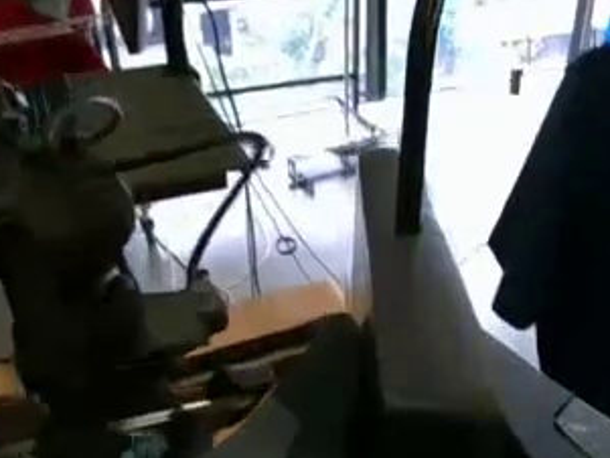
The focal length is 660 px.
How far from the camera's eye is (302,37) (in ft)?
11.618

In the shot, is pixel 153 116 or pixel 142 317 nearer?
pixel 142 317

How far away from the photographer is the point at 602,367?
0.603m

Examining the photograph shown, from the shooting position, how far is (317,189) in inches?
128.23

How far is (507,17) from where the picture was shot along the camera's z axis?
3856 mm

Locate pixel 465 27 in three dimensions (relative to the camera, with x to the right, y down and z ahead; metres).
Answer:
(0.940, -1.178, 3.797)

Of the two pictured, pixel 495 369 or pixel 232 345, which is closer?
pixel 495 369

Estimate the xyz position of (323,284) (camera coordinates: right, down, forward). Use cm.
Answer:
(3.1, 9.0, 105.6)

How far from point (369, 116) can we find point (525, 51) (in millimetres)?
1121

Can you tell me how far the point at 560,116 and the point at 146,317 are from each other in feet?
1.365

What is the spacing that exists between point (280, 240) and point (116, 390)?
8.002 feet

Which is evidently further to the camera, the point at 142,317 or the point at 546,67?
the point at 546,67

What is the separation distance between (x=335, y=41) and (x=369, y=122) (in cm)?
48.5

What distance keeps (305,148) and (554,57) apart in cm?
178.8

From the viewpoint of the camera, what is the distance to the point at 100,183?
0.390 metres

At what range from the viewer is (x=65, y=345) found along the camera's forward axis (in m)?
0.394

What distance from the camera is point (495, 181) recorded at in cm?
319.9

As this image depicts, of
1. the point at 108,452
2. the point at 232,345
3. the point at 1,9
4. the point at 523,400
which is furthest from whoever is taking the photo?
the point at 1,9

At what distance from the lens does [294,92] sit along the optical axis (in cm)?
365.6

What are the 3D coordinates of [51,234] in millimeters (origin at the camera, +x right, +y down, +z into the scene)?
(-140, 3, 374)

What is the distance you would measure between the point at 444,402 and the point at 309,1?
3.605m

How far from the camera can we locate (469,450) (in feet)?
0.211

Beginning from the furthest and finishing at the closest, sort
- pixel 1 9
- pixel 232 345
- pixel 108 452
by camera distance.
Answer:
pixel 1 9 > pixel 232 345 > pixel 108 452
